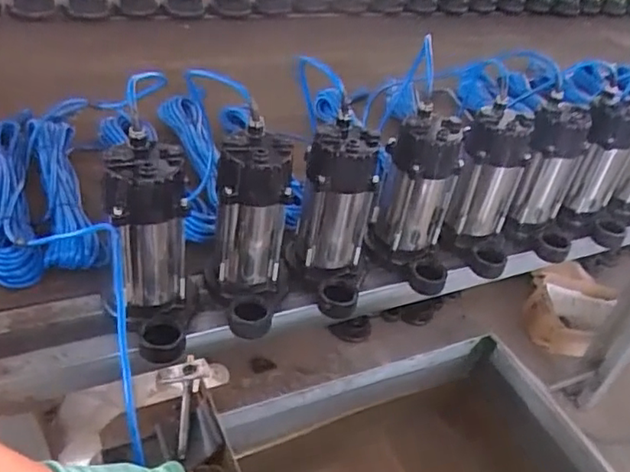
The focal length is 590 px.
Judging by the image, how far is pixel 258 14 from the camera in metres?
1.667

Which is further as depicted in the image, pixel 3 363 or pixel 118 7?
pixel 118 7

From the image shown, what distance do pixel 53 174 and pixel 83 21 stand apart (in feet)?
2.246

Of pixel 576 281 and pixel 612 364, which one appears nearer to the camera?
pixel 612 364

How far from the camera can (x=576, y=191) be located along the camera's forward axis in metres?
1.015

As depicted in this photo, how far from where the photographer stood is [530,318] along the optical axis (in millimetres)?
1919

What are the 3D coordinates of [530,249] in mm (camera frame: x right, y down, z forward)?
(362, 22, 993)

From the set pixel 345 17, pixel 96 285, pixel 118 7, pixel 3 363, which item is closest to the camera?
pixel 3 363

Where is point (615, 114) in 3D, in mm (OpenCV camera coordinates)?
(483, -196, 950)

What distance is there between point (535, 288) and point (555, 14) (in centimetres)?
91.8

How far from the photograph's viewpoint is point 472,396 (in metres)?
1.027

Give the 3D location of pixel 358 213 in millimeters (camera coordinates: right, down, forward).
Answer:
(61, -32, 836)

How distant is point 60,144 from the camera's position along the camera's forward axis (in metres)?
0.980

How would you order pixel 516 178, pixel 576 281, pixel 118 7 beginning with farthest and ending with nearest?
pixel 576 281 → pixel 118 7 → pixel 516 178

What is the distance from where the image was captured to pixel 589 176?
1003mm

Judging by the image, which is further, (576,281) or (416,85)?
(576,281)

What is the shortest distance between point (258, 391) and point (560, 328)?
1.369 meters

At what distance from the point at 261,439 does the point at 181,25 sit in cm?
110.9

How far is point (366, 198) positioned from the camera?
2.636 feet

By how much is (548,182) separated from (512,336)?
112.2 centimetres

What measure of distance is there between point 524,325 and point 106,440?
1589mm

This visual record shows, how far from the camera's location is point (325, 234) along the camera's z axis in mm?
869

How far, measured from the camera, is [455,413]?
1039mm
